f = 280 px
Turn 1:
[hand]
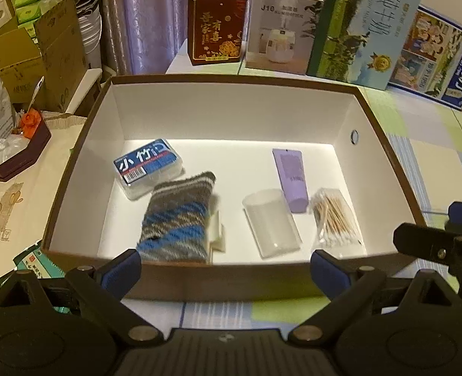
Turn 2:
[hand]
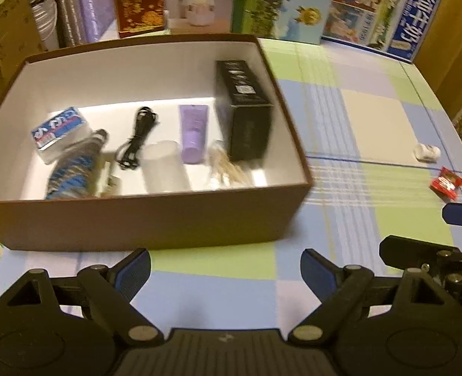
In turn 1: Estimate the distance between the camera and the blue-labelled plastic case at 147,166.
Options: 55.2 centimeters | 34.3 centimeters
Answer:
34.3 centimeters
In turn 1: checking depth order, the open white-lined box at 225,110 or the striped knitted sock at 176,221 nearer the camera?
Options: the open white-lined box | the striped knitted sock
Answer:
the striped knitted sock
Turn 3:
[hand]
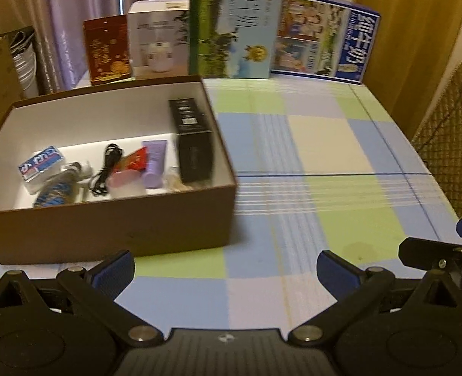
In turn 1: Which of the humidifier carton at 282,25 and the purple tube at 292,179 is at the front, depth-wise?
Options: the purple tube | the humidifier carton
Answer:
the purple tube
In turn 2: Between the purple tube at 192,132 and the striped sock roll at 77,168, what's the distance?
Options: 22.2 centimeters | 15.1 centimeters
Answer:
15.1 centimeters
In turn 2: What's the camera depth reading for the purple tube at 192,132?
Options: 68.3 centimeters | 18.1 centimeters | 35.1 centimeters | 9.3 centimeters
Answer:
35.1 centimeters
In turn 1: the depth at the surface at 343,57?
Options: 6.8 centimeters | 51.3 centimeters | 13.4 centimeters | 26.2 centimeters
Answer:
51.3 centimeters
